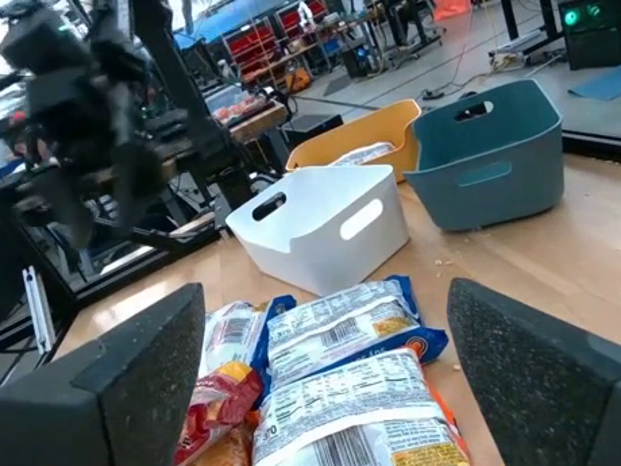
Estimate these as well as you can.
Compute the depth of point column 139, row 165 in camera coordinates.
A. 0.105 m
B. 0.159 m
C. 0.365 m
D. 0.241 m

C

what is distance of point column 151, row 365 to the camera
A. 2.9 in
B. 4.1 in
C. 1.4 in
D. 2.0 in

A

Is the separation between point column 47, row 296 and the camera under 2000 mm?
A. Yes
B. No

A

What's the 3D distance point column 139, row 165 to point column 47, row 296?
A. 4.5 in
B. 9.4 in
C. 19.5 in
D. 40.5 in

C

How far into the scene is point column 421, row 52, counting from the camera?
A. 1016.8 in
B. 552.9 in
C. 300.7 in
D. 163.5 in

D

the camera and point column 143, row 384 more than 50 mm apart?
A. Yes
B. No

A

